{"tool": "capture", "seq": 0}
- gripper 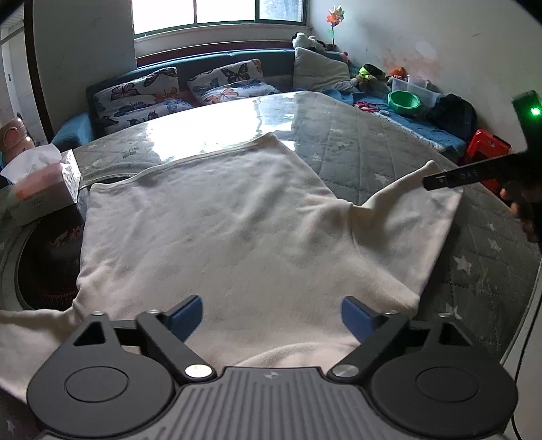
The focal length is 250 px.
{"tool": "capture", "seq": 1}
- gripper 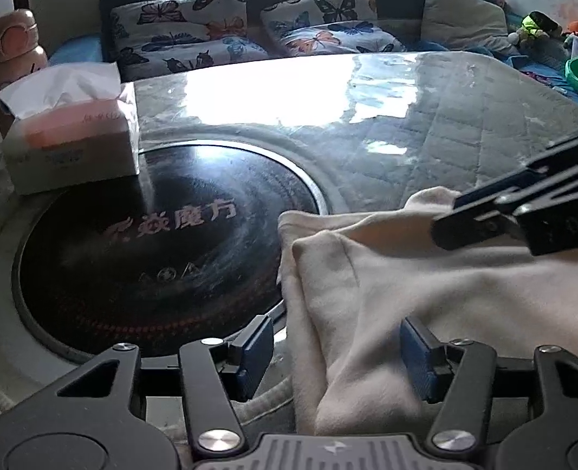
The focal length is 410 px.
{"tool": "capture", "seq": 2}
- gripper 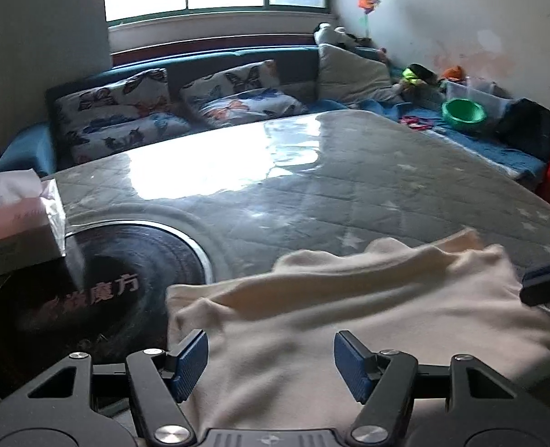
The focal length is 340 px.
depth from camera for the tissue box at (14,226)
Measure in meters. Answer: 0.256 m.
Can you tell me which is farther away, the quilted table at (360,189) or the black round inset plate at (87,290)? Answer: The quilted table.
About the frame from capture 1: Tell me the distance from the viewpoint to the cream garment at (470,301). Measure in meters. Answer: 0.171 m.
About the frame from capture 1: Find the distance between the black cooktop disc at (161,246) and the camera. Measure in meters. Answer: 0.260 m.
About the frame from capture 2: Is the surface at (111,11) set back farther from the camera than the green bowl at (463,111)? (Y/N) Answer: Y.
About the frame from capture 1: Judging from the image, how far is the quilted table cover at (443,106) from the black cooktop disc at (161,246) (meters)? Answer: 0.355 m.
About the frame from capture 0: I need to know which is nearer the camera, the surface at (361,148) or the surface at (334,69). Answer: The surface at (361,148).
